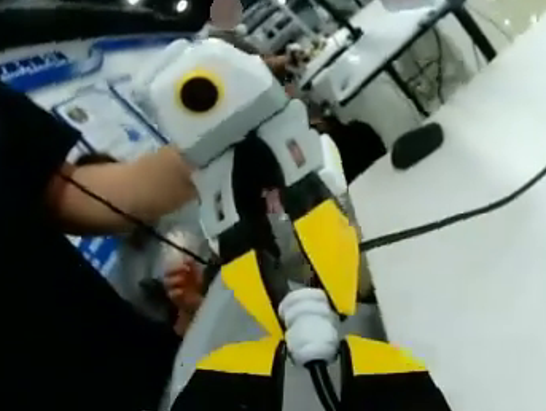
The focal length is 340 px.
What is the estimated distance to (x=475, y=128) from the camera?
1.372 ft

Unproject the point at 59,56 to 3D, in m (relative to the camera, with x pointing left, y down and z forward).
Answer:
(1.689, -1.097, 2.046)

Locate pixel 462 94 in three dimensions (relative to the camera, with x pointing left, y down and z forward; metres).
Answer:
(-0.335, -0.192, 0.506)

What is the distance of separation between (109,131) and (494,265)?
234.1 cm

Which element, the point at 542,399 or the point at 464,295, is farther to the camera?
the point at 464,295

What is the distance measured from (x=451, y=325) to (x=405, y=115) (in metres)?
1.511

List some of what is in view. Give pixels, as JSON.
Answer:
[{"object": "thin grey cable", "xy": [327, 395]}]

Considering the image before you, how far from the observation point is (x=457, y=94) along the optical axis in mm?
516

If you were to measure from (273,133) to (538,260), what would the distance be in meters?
0.247

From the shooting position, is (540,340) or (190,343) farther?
(190,343)

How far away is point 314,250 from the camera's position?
0.480ft

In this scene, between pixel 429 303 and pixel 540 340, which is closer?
pixel 540 340

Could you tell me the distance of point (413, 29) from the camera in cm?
46.9

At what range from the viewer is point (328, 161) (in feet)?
0.544

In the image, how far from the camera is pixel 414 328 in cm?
29.0

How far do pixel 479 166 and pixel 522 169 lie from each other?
69 millimetres

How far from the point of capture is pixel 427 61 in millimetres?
1957

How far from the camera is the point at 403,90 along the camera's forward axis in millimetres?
1446
